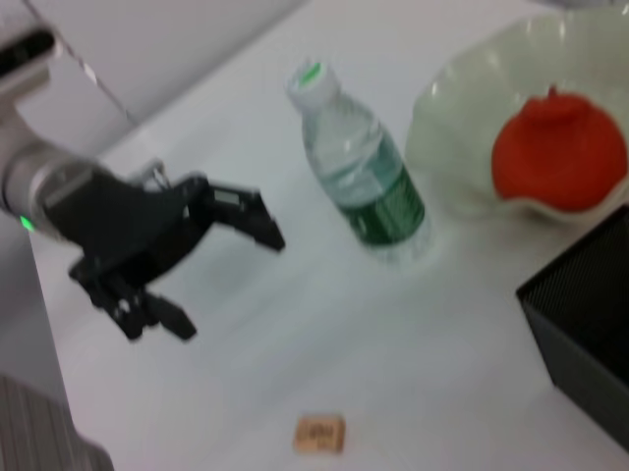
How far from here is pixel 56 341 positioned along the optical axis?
0.603m

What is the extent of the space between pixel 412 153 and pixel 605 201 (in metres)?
0.147

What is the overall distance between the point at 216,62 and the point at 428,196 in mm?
468

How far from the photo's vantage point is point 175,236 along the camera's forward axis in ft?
1.166

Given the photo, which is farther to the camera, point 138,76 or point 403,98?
point 138,76

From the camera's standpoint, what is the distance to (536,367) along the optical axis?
38.2cm

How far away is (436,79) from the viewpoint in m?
0.515

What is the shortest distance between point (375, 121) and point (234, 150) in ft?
1.022

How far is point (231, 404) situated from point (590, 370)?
275 millimetres

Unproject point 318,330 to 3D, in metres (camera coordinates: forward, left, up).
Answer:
(0.474, 0.002, -0.075)

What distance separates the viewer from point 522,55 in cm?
50.9

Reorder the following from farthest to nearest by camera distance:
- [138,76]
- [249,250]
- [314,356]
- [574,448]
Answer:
[138,76], [249,250], [314,356], [574,448]

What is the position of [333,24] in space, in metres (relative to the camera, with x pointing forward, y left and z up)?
(0.771, -0.016, 0.274)

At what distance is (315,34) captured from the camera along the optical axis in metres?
0.775

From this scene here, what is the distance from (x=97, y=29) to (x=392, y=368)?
0.594 meters

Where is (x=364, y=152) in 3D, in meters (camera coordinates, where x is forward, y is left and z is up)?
(0.399, -0.029, 0.056)

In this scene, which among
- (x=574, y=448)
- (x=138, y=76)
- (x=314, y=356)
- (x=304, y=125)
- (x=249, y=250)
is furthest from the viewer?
(x=138, y=76)

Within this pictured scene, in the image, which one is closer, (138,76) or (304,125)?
(304,125)

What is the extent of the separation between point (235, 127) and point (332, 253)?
272 mm

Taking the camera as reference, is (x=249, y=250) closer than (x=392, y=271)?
No

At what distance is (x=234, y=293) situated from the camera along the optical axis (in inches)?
21.28

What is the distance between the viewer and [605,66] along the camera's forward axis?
18.97 inches

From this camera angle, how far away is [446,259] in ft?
1.521
